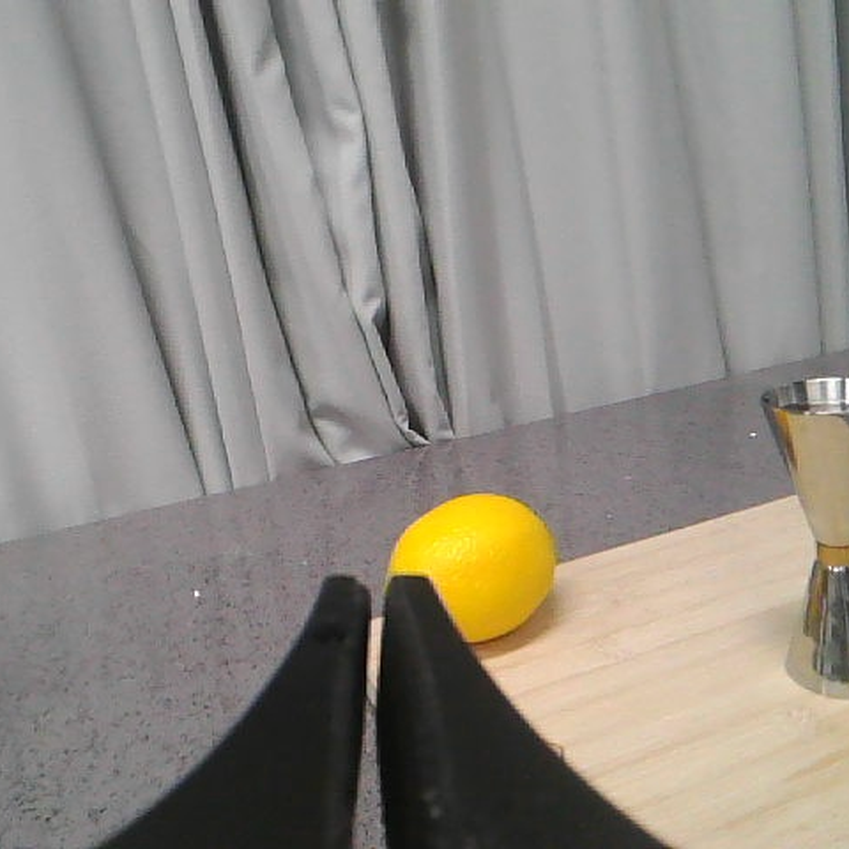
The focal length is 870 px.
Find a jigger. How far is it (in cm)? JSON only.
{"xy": [830, 423], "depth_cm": 31.2}
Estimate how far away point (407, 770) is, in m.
0.085
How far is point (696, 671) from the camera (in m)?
0.366
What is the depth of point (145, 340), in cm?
72.8
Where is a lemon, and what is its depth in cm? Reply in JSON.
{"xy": [485, 549], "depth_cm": 38.9}
